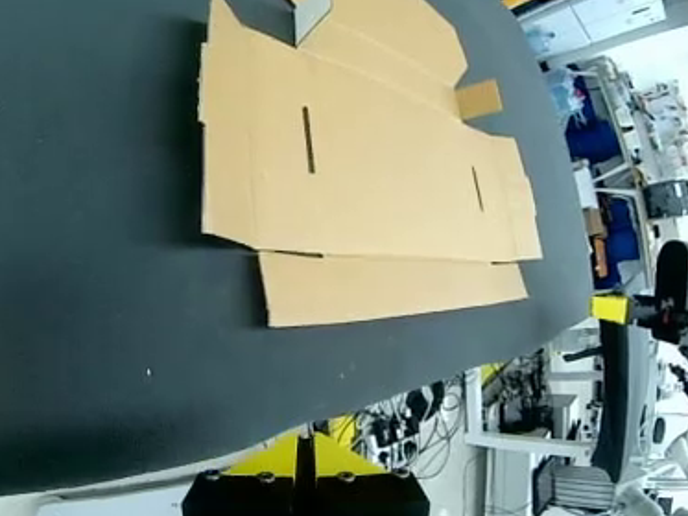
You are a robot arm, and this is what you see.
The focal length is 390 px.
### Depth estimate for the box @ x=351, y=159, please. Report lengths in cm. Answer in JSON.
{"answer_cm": 23.7}

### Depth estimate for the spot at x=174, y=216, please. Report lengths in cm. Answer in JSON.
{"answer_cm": 16.0}

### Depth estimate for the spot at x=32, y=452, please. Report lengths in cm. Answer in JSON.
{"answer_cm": 10.0}

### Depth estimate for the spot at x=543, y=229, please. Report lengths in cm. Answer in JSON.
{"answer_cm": 46.3}

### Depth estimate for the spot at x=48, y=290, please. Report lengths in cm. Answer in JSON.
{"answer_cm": 11.9}

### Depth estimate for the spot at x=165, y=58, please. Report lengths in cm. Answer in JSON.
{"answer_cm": 16.7}

